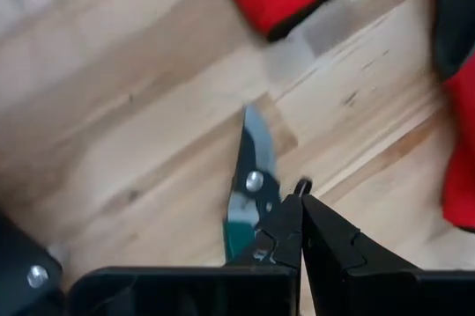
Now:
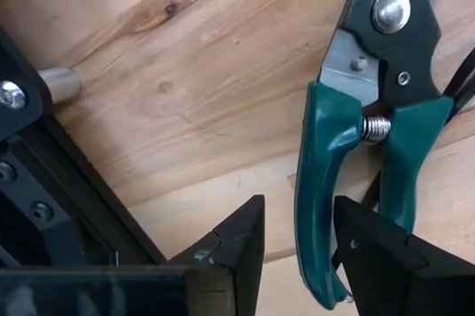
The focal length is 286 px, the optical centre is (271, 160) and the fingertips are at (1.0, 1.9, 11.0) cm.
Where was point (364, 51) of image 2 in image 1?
[248, 197]
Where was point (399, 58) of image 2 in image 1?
[263, 197]
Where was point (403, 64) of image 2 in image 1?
[266, 198]
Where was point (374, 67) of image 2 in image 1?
[253, 202]
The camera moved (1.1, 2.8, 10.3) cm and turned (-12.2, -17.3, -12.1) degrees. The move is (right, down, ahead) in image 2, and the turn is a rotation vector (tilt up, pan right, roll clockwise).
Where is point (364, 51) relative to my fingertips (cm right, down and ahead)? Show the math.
Same point in image 1: (248, 197)
Lens distortion: small
Corrected for the turn = (248, 197) rotated by (12.2, 17.3, 12.1) degrees = (334, 140)
Shift in y = 140 - 51 = 89 px
Pixels from centre = 140 - 160 = -20 px
Depth = (focal length * move down - pixels from centre * move ahead) / shift = (286 * 2.8 - (-20) * 10.3) / 89 = (800.8 - (-206)) / 89 = 1006.8 / 89 = 11.3 cm
Right of the camera = (x - centre x) * depth / focal length = (364 - 271) * 11.3 / 286 = 3.7 cm
Down from the camera = (y - centre y) * depth / focal length = (51 - 160) * 11.3 / 286 = -4.3 cm
Offset = (right, down, depth) - fingertips = (3.7, -4.3, 11.3) - (1.0, 1.9, 11.0) = (2.7, -6.2, 0.3) cm
Would the fingertips close on that exact spot? no
